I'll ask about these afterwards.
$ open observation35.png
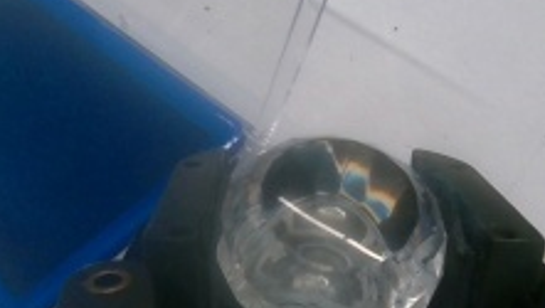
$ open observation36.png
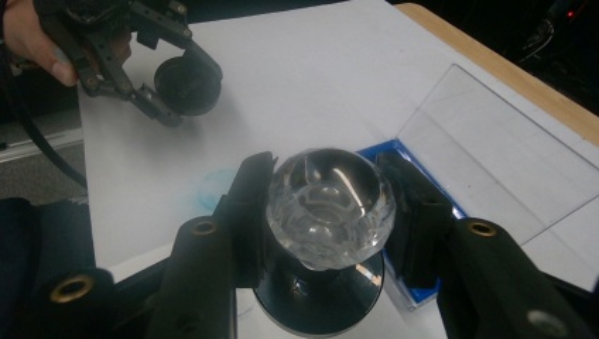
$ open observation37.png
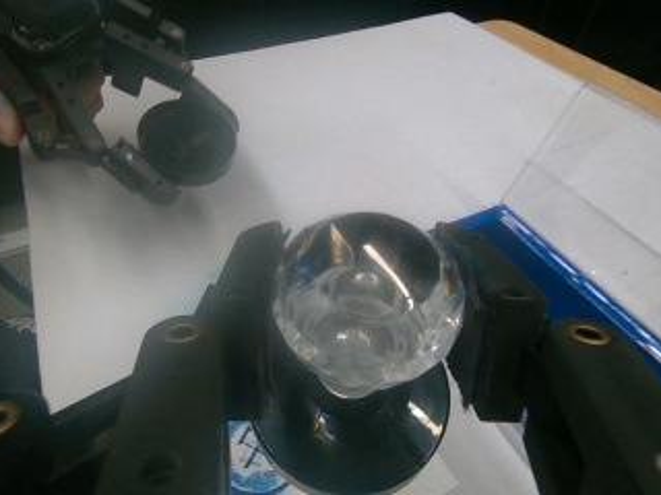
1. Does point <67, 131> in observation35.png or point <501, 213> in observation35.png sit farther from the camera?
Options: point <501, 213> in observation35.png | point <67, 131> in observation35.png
point <67, 131> in observation35.png
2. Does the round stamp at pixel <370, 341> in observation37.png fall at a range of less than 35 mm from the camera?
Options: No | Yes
No
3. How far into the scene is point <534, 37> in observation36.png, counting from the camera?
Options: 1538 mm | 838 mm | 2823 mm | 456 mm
1538 mm
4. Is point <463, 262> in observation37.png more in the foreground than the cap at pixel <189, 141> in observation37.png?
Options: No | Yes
Yes
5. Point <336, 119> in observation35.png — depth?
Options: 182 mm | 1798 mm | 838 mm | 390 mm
182 mm
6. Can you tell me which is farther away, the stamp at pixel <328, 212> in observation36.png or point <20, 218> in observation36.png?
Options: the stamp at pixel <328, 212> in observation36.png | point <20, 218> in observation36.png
point <20, 218> in observation36.png
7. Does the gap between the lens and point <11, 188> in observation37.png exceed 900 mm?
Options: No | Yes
Yes
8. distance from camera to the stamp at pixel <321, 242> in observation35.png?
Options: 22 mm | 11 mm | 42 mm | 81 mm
81 mm
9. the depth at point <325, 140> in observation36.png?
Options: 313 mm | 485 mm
313 mm
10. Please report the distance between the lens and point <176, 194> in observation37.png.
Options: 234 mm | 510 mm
234 mm
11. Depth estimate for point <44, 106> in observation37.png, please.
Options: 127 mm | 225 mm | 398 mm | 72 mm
225 mm
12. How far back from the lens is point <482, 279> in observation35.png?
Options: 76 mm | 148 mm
76 mm
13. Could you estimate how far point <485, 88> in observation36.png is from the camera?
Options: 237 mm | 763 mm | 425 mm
237 mm
